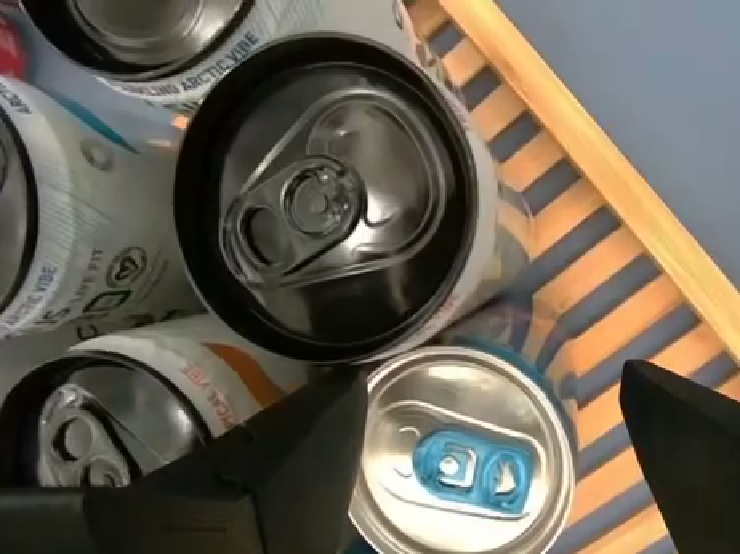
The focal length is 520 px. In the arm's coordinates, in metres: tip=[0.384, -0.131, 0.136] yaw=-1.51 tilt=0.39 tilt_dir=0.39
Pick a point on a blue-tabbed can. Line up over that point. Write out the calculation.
Blue-tabbed can: at (458, 465)
Where the gripper would land: (494, 383)
Gap right in the image ≈ -0.007 m
Gap up in the image ≈ -0.018 m
Image right, in the arm's axes = (cos(yaw), sin(yaw)) = (cos(-1.51), sin(-1.51)) = (0.061, -0.998)
Image up, in the arm's axes = (-sin(yaw), cos(yaw)) = (0.998, 0.061)
Move = gap right * image right + gap up * image up = -0.007 * (0.061, -0.998) + (-0.018) * (0.998, 0.061) = (-0.018, 0.006) m
Target = tip + move = (0.384, -0.131) + (-0.018, 0.006) = (0.366, -0.125) m
Distance to move = sqrt((-0.018)^2 + 0.006^2) = 0.019 m
Lined up already (within 0.02 m)? 0.019 < 0.02, so yes
